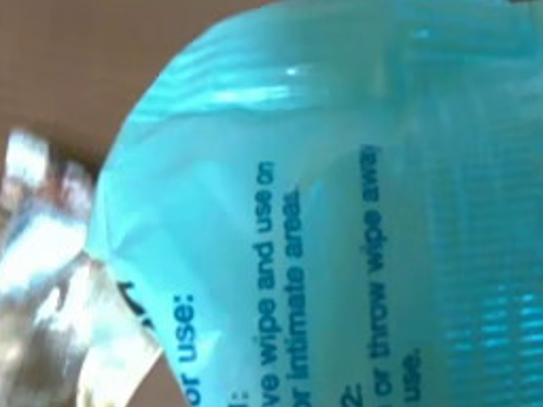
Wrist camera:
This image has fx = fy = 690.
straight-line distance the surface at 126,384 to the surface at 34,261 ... 3 inches.
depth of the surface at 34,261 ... 14 inches.
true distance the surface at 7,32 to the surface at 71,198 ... 5 inches.
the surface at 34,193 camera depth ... 15 inches.
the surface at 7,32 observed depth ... 17 inches.
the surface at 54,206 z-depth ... 14 inches.
